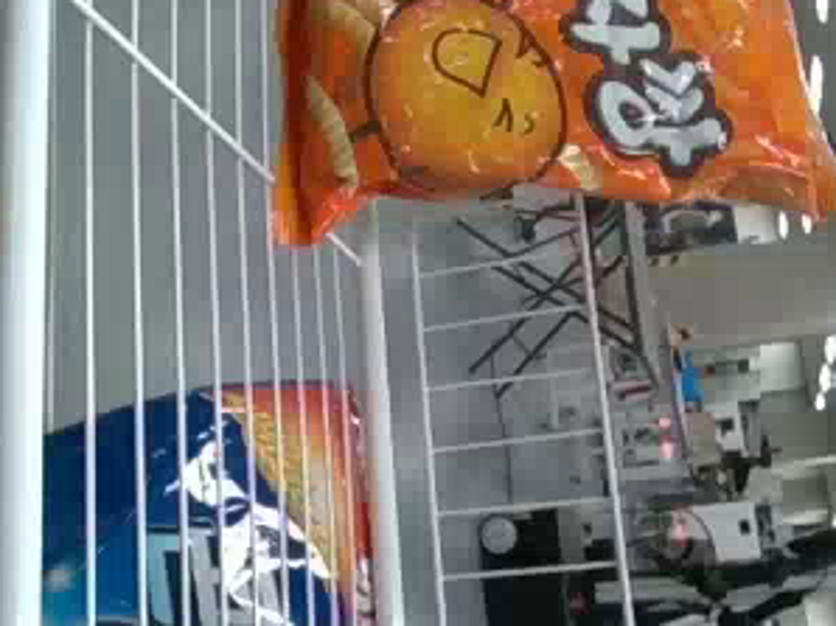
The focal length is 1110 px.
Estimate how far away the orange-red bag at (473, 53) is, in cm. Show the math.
Real span ≈ 20.4 cm
Edge pixels: (285, 60), (795, 42)
Apparent span = √((795 - 285)² + (60 - 42)²) = 510 px
Distance from the camera = focal length · real span / apparent span = 1110 · 20.4 / 510 = 44.4 cm
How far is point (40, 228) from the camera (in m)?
0.26
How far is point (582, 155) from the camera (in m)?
0.41
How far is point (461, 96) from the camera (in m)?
0.41
